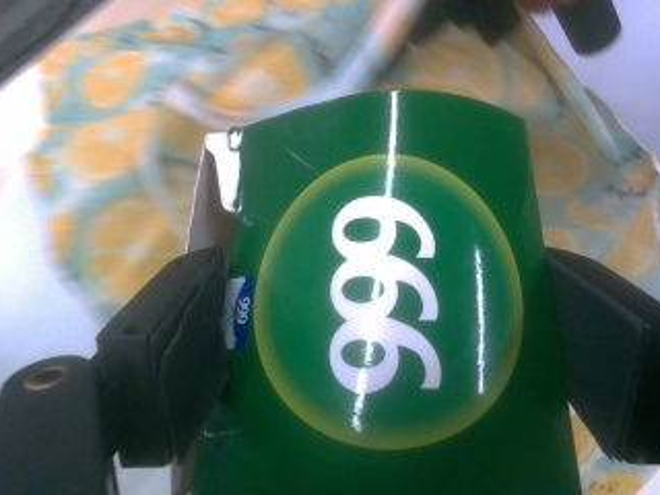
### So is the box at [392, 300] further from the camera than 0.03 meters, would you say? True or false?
True

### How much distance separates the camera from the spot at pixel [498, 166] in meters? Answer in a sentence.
In this image, the depth of the spot at pixel [498, 166] is roughly 0.083 meters.

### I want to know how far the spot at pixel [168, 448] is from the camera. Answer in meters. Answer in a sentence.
The camera is separated from the spot at pixel [168, 448] by 0.068 meters.

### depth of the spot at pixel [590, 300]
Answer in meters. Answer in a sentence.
The spot at pixel [590, 300] lies at roughly 0.075 meters from the camera.

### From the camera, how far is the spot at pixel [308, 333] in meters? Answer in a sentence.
The spot at pixel [308, 333] lies at roughly 0.075 meters from the camera.

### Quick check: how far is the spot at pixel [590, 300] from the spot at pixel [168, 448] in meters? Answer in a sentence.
The spot at pixel [590, 300] and the spot at pixel [168, 448] are 0.073 meters apart.

